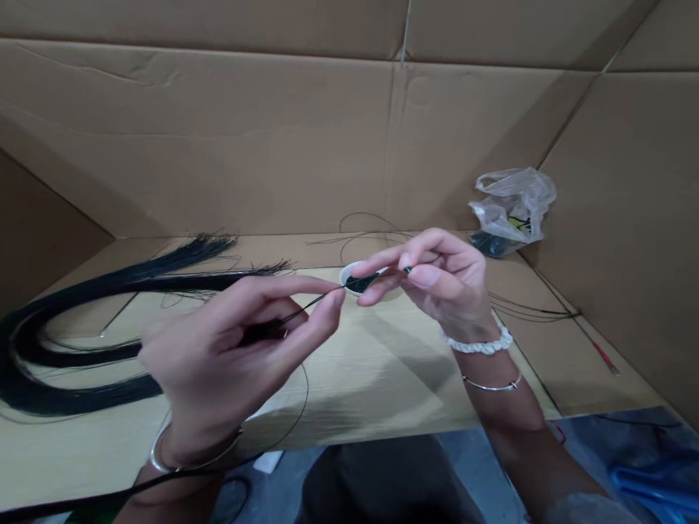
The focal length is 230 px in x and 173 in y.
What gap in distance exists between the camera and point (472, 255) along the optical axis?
0.149 m

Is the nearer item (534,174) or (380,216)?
(534,174)

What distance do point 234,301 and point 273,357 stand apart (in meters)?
0.042

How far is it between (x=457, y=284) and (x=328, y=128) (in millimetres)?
511

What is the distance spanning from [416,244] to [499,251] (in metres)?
0.524

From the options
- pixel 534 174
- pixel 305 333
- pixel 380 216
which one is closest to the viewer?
pixel 305 333

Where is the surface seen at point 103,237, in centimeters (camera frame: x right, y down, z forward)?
(-65.8, -8.7, 70.0)

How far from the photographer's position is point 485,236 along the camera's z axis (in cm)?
57.2

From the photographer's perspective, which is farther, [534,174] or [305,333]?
[534,174]

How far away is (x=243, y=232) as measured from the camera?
63.8 cm

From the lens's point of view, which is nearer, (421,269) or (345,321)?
(421,269)

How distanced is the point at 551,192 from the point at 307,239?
0.592 m

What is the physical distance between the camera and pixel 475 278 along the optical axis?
0.151m

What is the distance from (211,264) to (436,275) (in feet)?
1.900

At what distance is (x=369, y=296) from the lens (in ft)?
0.425

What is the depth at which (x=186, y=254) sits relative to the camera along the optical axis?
1.991 feet

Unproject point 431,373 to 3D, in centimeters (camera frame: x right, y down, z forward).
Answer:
(13.3, 23.8, 35.0)

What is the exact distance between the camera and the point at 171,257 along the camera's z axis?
59.2cm

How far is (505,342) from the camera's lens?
184 millimetres

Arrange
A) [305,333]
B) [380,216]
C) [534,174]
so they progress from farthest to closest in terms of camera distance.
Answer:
[380,216]
[534,174]
[305,333]

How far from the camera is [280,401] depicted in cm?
33.6

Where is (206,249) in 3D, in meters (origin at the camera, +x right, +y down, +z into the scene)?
(-0.354, -0.041, 0.619)

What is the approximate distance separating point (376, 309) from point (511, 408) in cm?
27.2
